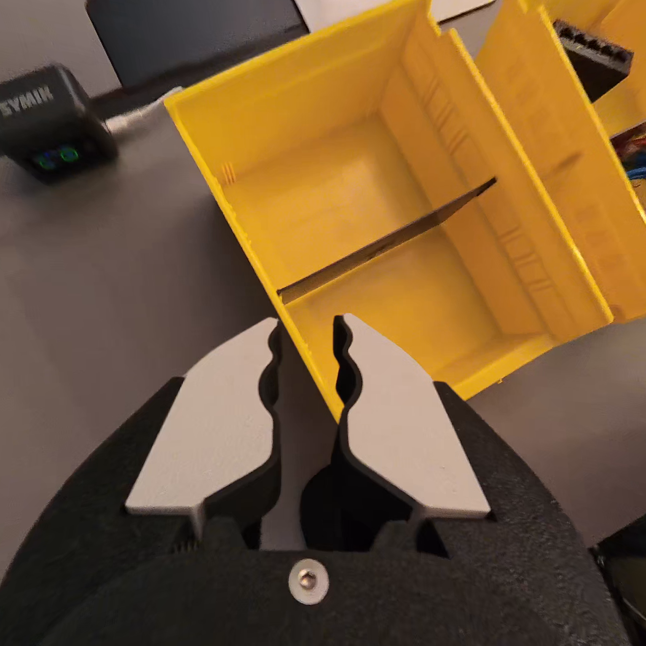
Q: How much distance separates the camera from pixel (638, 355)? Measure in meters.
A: 0.370
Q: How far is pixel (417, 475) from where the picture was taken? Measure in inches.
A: 2.7
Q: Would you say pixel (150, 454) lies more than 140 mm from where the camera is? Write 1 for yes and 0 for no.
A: 0
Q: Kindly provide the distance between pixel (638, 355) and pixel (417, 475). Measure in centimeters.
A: 43.6
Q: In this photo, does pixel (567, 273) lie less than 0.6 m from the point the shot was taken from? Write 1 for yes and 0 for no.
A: 1
